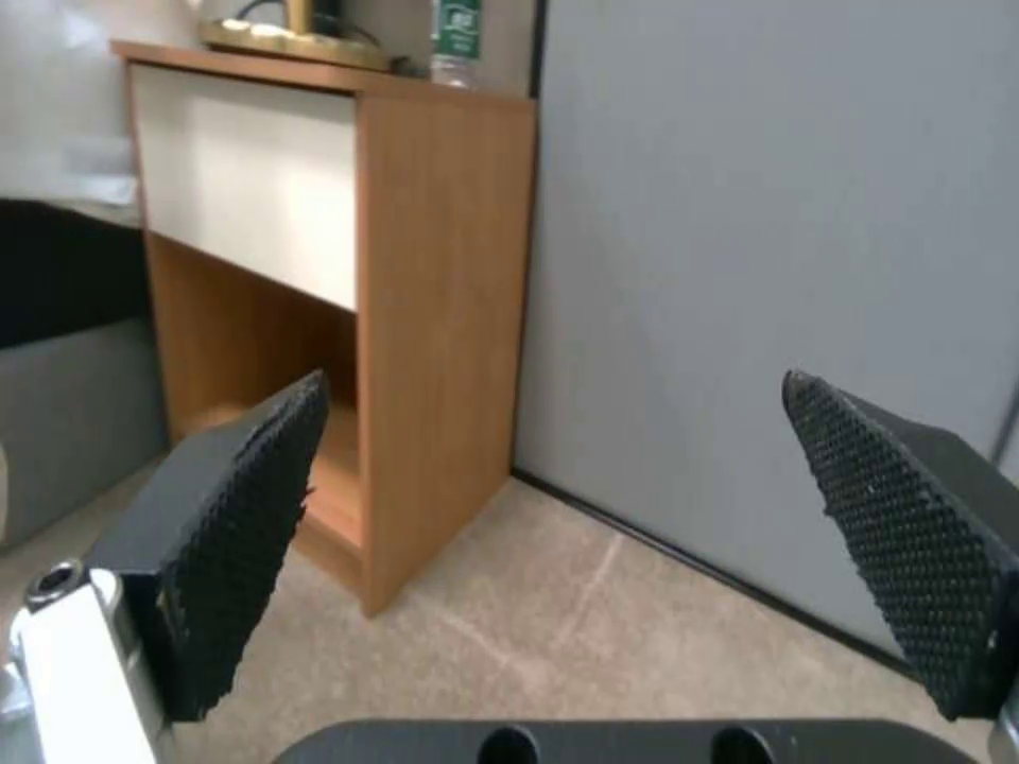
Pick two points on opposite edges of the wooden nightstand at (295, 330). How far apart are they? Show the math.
True size ≈ 51.3 cm
Opposite edges: (155, 320), (520, 348)
Apparent size = √((520 − 155)² + (348 − 320)²) = 366 px
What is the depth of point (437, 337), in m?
0.63
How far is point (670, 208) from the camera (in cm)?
65.6
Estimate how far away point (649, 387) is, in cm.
72.6
